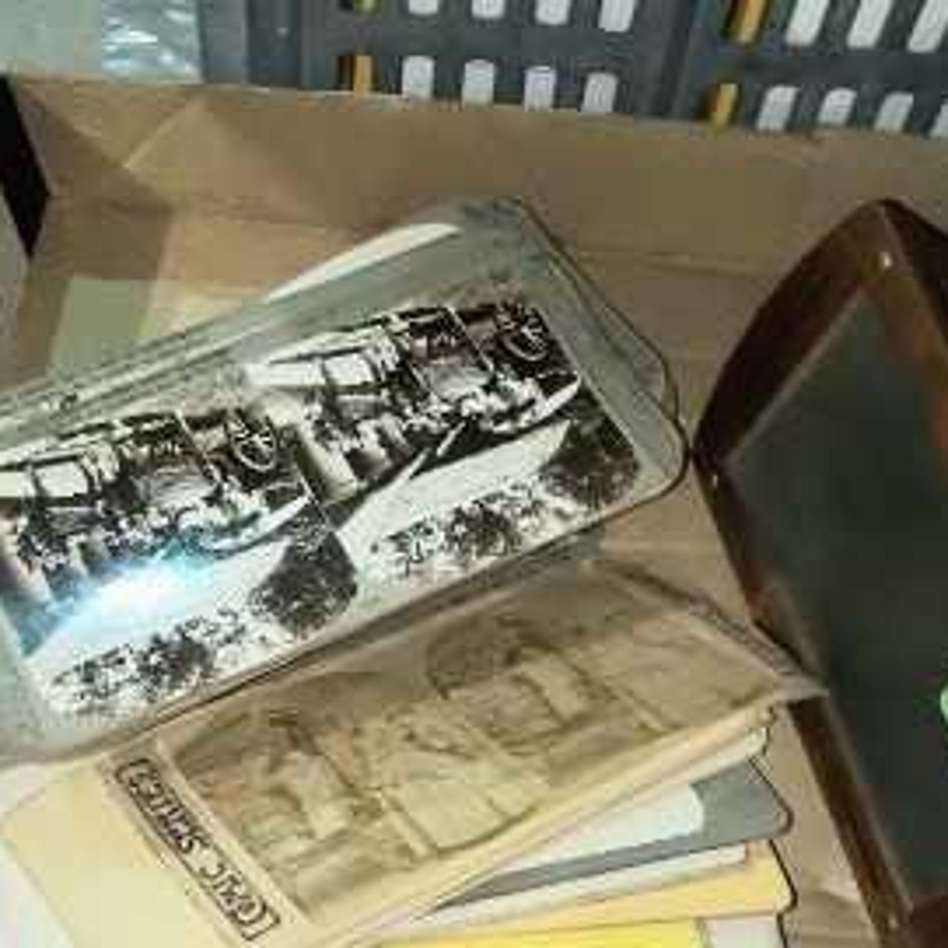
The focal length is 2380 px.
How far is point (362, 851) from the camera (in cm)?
54.9
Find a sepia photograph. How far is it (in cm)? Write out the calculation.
Pixel: (456, 736)
Edge pixels: (218, 820), (750, 659)
Size in the image = sqrt((750 - 218)**2 + (820 - 659)**2) = 556 px
True size ~ 13.4 cm
Distance from the camera = focal length * true size / size in the image = 2380 * 13.4 / 556 = 57.4 cm
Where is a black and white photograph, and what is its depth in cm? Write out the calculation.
Pixel: (292, 494)
Edge pixels: (5, 599), (585, 390)
Size in the image = sqrt((585 - 5)**2 + (599 - 390)**2) = 617 px
True size ~ 15.2 cm
Distance from the camera = focal length * true size / size in the image = 2380 * 15.2 / 617 = 58.6 cm
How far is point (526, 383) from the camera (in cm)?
61.2
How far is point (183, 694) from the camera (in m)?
0.560
